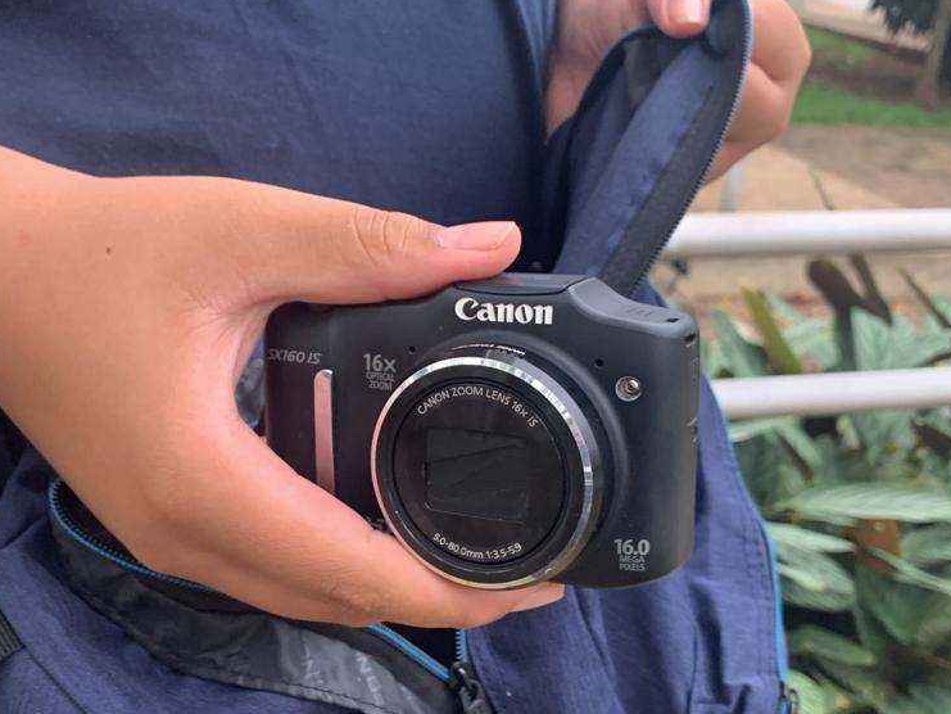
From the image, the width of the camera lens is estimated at 2.2 inches.
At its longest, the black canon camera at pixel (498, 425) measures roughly 4.3 inches.
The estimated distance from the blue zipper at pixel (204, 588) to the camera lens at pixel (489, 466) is 3.6 inches.
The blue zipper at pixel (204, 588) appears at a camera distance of 16.0 inches.
